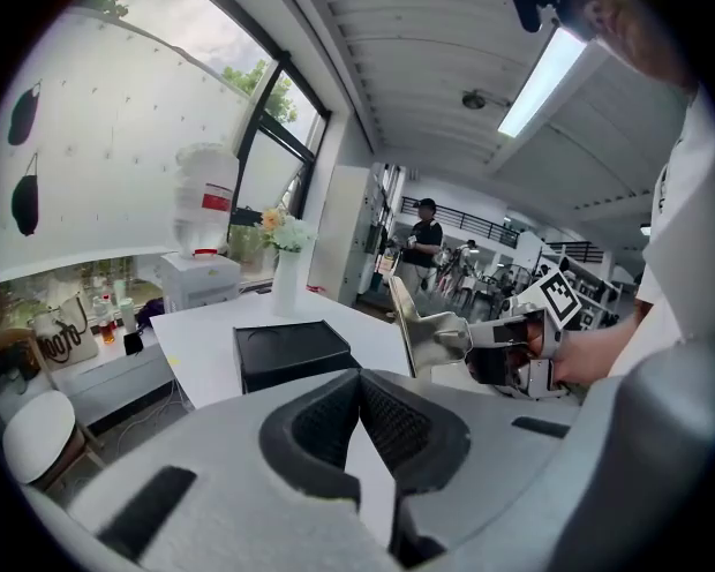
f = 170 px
| camera proximity the spot at [276, 240] vs the spot at [375, 205] | spot at [276, 240] |
| range the spot at [435, 339] to the spot at [375, 205] (m) | 2.37 |
| the spot at [347, 177] z-depth (m) | 1.73 |
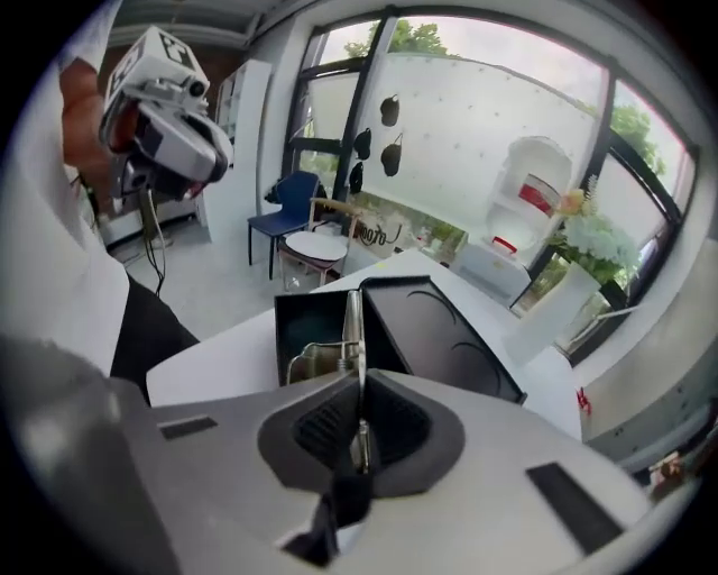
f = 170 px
| camera proximity the spot at [229, 182] vs the spot at [261, 299] | spot at [261, 299] |
| range the spot at [229, 182] to the spot at [465, 224] (m) | 2.32 |
| the spot at [404, 194] z-depth (m) | 1.25 |
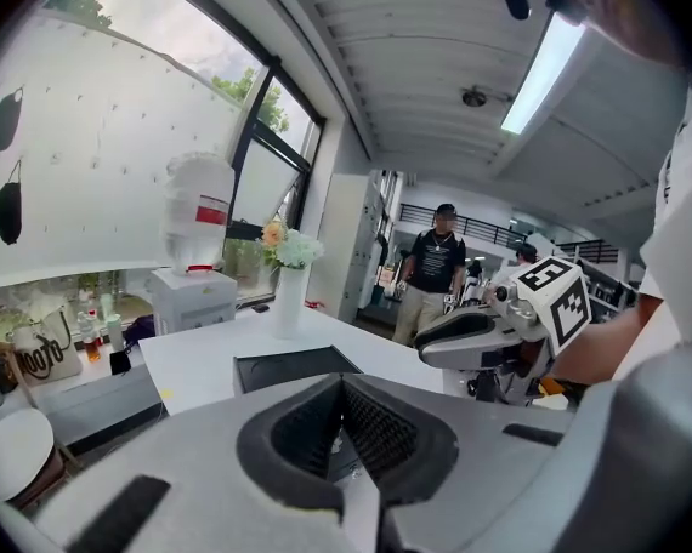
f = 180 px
| camera proximity the spot at [403, 166] vs the spot at [497, 204] | spot at [403, 166] |
| range the spot at [240, 215] to the spot at [352, 171] (m) | 1.68 |
| the spot at [361, 279] z-depth (m) | 2.40 |
